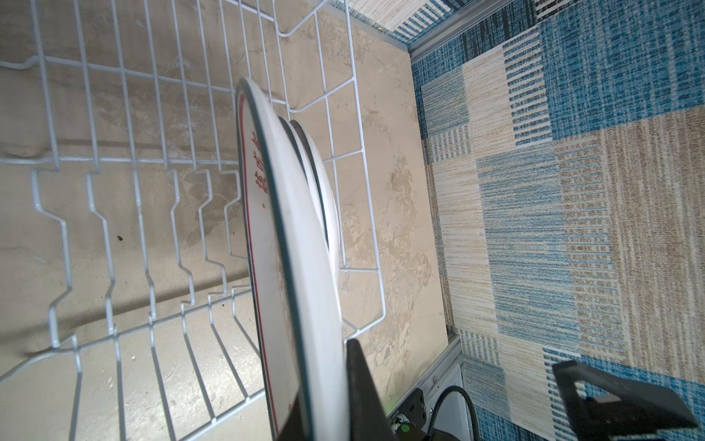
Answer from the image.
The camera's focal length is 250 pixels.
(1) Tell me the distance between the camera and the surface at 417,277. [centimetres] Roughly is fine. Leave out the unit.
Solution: 57
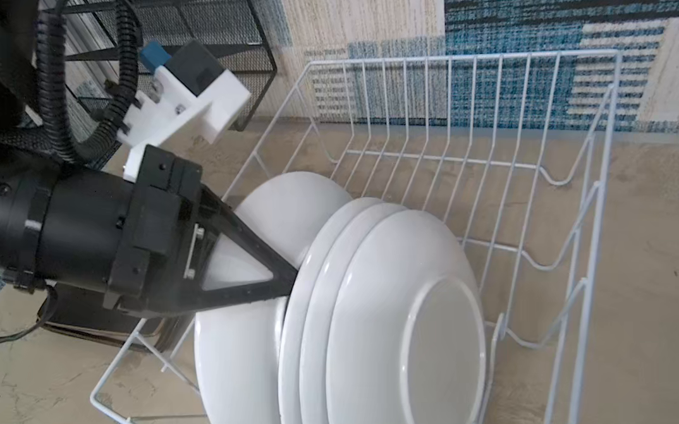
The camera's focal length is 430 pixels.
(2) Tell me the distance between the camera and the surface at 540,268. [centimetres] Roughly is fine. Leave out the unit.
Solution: 44
